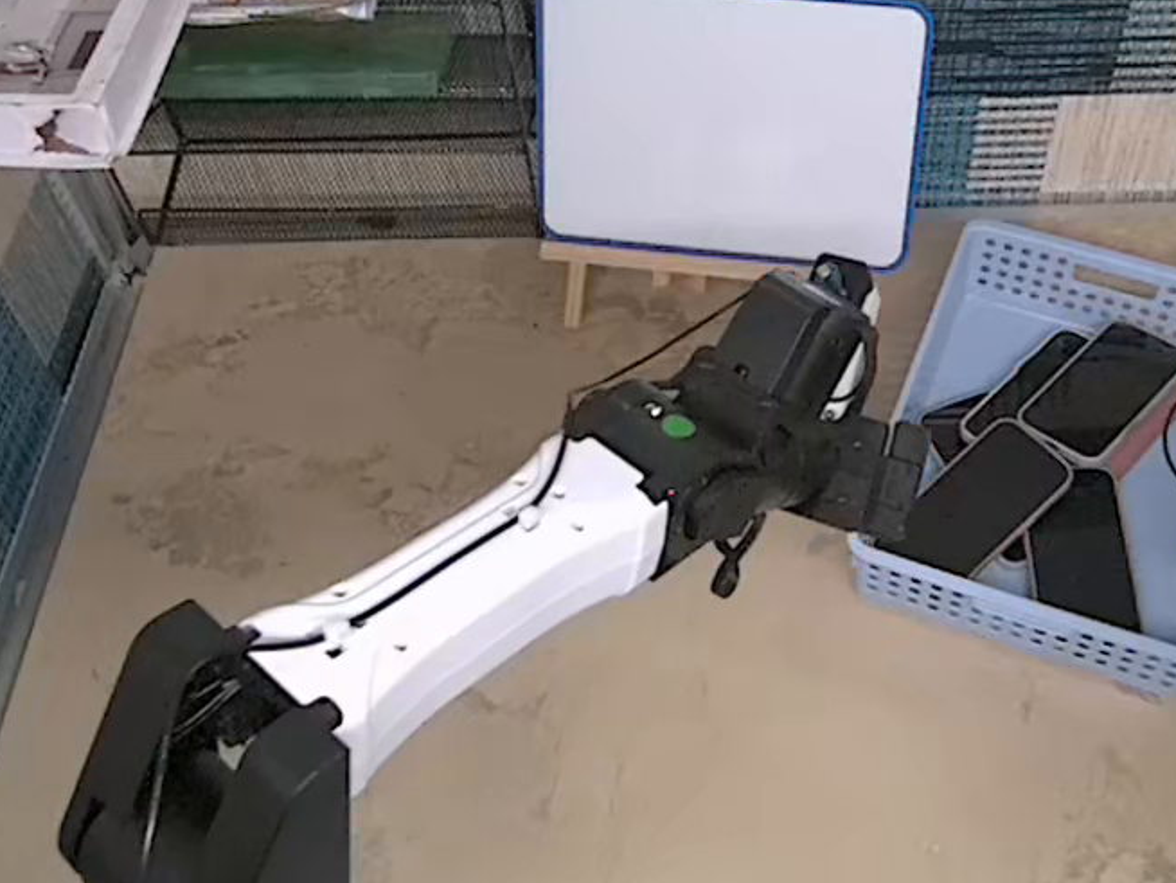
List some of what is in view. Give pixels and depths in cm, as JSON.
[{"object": "black wire mesh shelf", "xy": [412, 123], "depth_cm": 117.0}, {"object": "green flat board", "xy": [410, 56], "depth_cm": 102.9}]
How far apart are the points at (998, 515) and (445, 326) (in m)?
0.484
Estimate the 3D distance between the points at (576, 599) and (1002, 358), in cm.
63.3
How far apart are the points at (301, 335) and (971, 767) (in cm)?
64.9
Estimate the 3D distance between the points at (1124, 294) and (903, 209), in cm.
20.3
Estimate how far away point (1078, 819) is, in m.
0.889
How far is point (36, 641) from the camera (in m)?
0.977
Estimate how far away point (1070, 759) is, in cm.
90.4
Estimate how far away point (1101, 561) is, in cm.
98.9
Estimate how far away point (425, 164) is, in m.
1.214
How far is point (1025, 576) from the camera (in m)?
0.988
